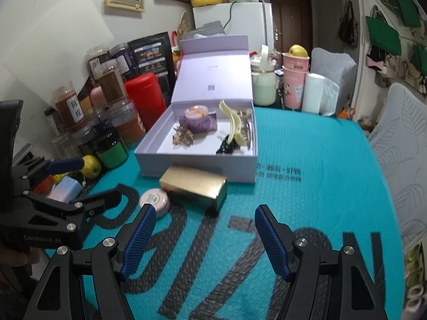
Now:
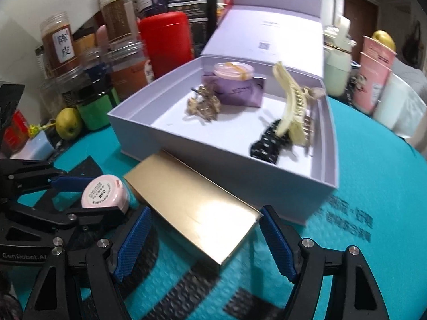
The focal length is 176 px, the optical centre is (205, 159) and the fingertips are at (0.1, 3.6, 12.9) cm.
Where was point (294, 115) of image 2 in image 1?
[235, 130]
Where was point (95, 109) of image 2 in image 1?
[113, 153]
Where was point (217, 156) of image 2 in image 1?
[201, 159]
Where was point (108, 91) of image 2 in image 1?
[119, 139]
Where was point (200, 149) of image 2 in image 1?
[193, 158]
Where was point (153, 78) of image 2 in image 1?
[143, 125]
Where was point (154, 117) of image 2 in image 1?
[155, 150]
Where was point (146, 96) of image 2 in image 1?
[149, 139]
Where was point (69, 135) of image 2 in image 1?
[94, 175]
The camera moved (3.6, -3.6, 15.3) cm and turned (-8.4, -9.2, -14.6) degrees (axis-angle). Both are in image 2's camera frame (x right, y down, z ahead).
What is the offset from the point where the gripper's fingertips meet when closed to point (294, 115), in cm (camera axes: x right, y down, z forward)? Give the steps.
In image 1: (235, 130)
Lens distortion: too large to triangulate
Depth by eye ~ 16.8 cm
Right of the camera ~ 9.7 cm
Down from the camera ~ -4.8 cm
From the fingertips = (right, down, depth) - fingertips = (9.7, -4.8, 16.8) - (0.1, 3.6, 12.9) = (9.6, -8.4, 3.9) cm
Between the fingers? no
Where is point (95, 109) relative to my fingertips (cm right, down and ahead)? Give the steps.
In image 1: (113, 153)
Lens distortion: too large to triangulate
Depth by eye ~ 22.1 cm
Right of the camera ~ -16.7 cm
Down from the camera ~ -7.5 cm
From the fingertips = (right, down, depth) - fingertips = (-16.7, -7.5, 22.1) - (0.1, 3.6, 12.9) = (-16.8, -11.1, 9.2) cm
Between the fingers? no
